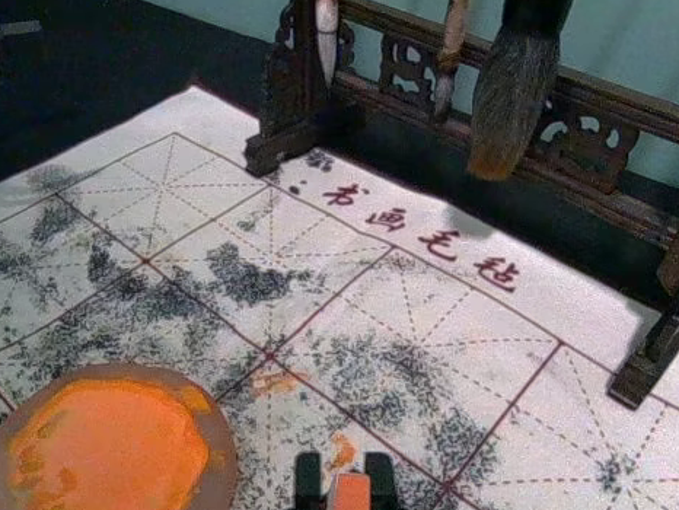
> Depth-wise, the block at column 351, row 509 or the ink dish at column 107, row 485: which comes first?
The closer one is the block.
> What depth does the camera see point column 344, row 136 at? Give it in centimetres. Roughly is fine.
Estimated at 41 centimetres.
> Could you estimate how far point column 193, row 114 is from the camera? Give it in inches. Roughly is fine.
About 17 inches.
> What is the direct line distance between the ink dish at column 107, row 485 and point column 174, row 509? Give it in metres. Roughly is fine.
Roughly 0.03 metres.
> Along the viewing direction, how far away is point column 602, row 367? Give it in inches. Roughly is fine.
Point column 602, row 367 sits about 10 inches away.
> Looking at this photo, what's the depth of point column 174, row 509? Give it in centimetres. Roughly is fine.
It's about 20 centimetres away.
